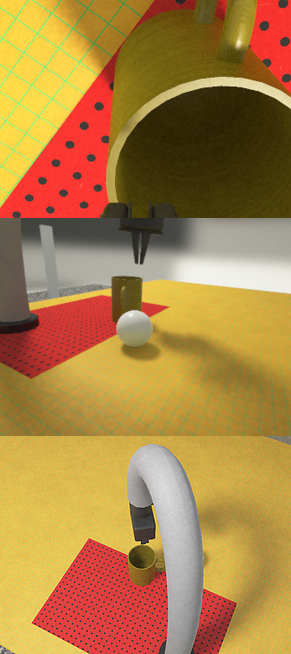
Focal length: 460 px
[request] Depth of the mug at pixel <212, 135> from the viewer (centimetres)?
[reply] 25.4 cm
[request] What's the spatial distance between the point at <48, 186> and the mug at pixel <212, 135> (centimetres)?
[reply] 10.4 cm
[request] Report the point-to-point distance between the point at <67, 170> and the point at <269, 4>. Give it in centimetres.
[reply] 14.8 cm
[request] Okay, how far behind the point at <226, 206> does the point at <269, 4> sit (centimetres)?
[reply] 4.1 cm
[request] What's the depth of the point at <67, 170> in this frame (centimetres)?
[reply] 27.5 cm
[request] depth check: the point at <263, 123> vs the point at <48, 186>, which is farther
[reply] The point at <48, 186>
[request] Compute the norm of the vector from the point at <263, 123> to the point at <226, 206>. Give it in centimetres.
[reply] 4.4 cm
